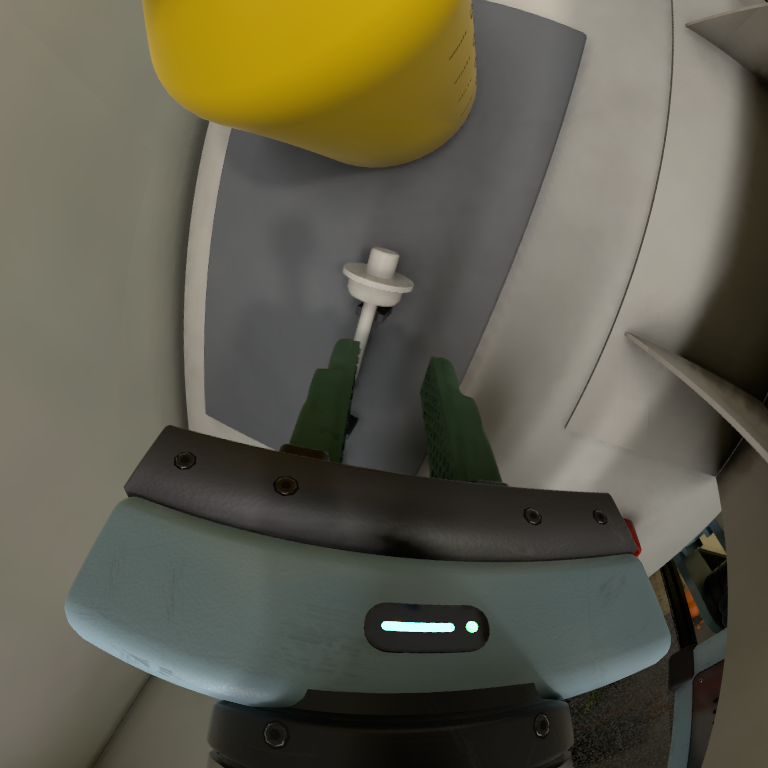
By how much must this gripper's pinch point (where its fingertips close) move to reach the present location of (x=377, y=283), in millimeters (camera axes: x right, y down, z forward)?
(-7, -44, 14)

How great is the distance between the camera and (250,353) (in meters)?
0.265

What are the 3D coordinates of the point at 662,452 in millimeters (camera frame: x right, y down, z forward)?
(233, 57, 210)

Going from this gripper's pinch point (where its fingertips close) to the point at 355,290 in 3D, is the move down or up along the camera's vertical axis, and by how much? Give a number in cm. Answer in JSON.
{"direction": "up", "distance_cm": 4.3}

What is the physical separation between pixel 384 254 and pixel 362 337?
2.07 inches

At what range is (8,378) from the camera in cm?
12.1

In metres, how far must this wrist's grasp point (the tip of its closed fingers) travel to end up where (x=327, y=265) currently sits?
0.103

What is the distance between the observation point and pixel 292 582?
0.042 metres

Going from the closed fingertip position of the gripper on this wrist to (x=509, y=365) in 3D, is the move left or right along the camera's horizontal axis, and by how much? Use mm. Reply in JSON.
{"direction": "right", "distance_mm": 83}

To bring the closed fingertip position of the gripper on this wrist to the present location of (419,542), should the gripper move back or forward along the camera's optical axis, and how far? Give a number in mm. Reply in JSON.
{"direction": "back", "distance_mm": 99}

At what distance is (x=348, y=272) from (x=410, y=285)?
0.115 feet

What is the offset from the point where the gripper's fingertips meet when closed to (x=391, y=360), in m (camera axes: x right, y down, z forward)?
(0.002, -0.009, 0.082)

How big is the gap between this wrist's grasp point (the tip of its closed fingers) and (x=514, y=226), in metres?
0.114

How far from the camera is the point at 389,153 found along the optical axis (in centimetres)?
13.9

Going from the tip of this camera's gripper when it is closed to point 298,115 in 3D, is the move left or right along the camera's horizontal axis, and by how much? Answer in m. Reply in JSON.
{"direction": "left", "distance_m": 0.028}

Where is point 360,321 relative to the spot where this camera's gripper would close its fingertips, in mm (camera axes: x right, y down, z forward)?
(-17, -29, 44)

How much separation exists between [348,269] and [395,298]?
0.030 meters

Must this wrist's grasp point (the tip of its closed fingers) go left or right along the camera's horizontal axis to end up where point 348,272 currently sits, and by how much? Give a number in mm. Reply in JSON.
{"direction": "left", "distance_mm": 22}

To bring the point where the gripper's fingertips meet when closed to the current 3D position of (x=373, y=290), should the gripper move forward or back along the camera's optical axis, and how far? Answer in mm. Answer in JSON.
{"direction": "forward", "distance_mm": 21}

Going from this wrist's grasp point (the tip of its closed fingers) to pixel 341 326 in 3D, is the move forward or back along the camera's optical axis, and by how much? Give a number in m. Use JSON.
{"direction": "forward", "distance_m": 0.080}
